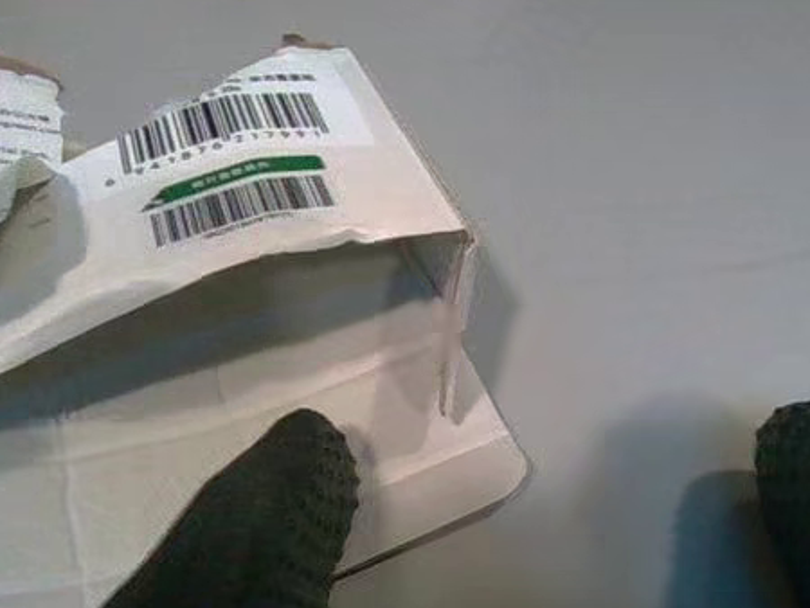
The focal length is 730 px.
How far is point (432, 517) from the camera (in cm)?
10.8
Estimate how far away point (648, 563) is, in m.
0.10
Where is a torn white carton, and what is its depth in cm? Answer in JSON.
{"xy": [90, 409], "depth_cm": 11.7}
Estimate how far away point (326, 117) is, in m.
0.13
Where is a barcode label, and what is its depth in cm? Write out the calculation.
Location: (267, 196)
Opposite edges: (153, 226), (326, 185)
Size in pixels = √((326 − 153)² + (226 − 185)²) = 178 px
Actual size ≈ 2.8 cm
Distance = focal length × actual size / size in pixels = 730 × 2.8 / 178 = 11.5 cm
